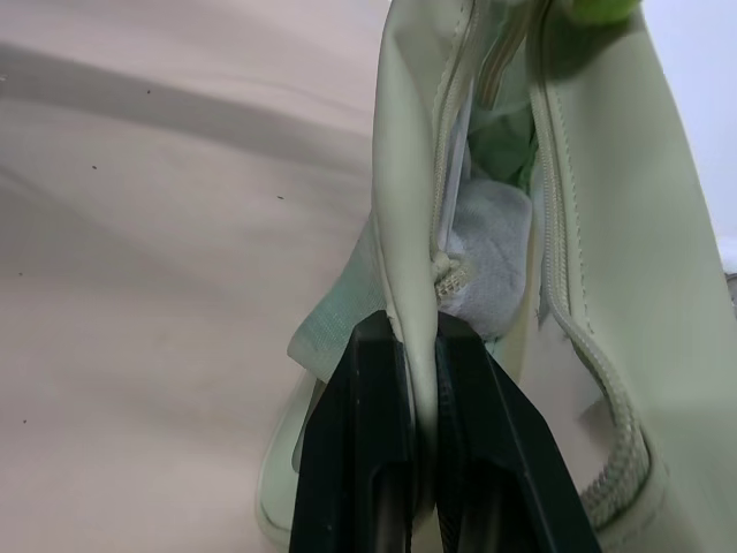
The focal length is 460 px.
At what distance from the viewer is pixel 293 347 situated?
0.134 metres

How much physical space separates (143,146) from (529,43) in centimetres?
24.1

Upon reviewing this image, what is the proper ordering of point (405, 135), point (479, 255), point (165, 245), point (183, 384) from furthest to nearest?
point (165, 245), point (183, 384), point (479, 255), point (405, 135)

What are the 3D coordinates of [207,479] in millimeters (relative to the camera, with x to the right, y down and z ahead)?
(-58, 77, 170)

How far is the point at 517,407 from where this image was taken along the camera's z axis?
2.57 inches

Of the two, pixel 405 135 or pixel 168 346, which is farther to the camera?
pixel 168 346

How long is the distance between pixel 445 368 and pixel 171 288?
18.2cm

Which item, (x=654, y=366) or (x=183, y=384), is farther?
(x=183, y=384)

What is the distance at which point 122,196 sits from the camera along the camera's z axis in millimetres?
247

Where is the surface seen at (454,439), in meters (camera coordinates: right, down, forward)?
(0.013, 0.023, 0.064)

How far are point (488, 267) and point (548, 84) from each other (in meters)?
0.050

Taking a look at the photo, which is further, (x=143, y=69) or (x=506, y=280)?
(x=143, y=69)

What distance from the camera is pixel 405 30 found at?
0.102m

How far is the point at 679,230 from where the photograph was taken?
9.5cm

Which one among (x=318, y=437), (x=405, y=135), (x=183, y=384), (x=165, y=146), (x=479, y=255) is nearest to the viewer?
(x=318, y=437)

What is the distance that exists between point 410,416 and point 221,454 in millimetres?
139

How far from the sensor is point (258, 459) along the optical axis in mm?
182

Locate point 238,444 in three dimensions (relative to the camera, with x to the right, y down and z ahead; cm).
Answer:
(-5.0, 6.9, 18.3)

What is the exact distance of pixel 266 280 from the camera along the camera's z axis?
246 millimetres

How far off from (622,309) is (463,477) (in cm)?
5.3

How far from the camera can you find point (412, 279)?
0.274 ft

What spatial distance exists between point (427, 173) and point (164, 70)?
0.326 metres

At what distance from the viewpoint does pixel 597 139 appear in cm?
10.9
